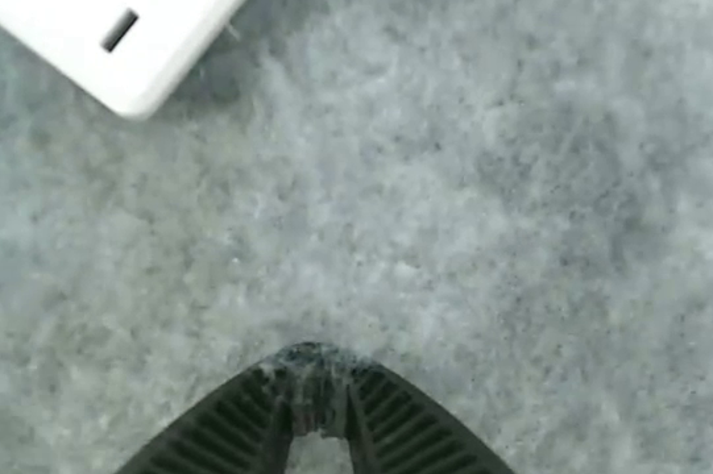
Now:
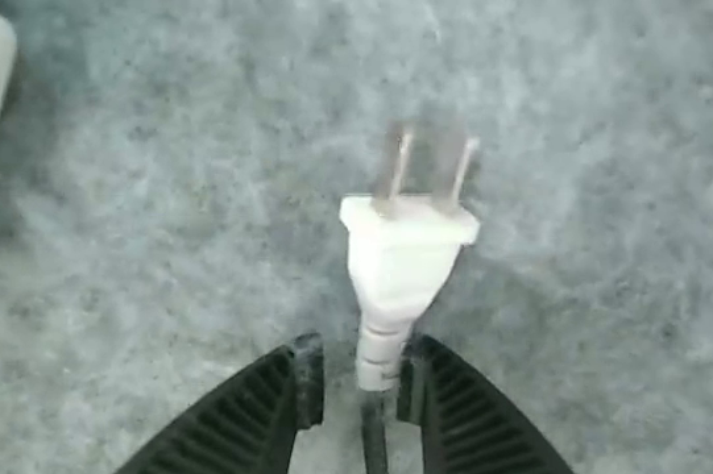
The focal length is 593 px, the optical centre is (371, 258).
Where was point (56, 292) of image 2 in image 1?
[256, 170]
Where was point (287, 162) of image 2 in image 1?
[514, 96]
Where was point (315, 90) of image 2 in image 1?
[559, 34]
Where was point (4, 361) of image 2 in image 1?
[174, 234]
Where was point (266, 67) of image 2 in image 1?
[523, 1]
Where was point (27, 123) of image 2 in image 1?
out of view
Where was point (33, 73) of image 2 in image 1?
out of view
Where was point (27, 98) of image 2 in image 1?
out of view
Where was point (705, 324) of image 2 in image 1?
out of view
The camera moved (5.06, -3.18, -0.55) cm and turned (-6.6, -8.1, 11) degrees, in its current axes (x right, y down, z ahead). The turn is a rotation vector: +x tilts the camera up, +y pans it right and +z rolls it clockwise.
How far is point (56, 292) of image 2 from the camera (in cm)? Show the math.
Match in image 1: (256, 170)
Lens distortion: small
Without the rotation = (256, 170) rotated by (6.6, 8.1, -11) degrees = (318, 117)
Shift in x = 318 − 56 = 262 px
Pixels from centre = 318 − 371 = -53 px
Depth = (focal length × move right − pixels from centre × move ahead) / shift = (593 × 5.06 − (-53) × (-0.55)) / 262 = (3000.58 − 29.15) / 262 = 2971.43 / 262 = 11.3 cm
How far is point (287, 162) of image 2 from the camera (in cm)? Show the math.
Match in image 1: (514, 96)
Lens distortion: small
Without the rotation = (514, 96) rotated by (6.6, 8.1, -11) degrees = (570, -24)
Shift in x = 570 − 287 = 283 px
Pixels from centre = 570 − 371 = 199 px
Depth = (focal length × move right − pixels from centre × move ahead) / shift = (593 × 5.06 − 199 × (-0.55)) / 283 = (3000.58 − (-109.45)) / 283 = 3110.03 / 283 = 11.0 cm
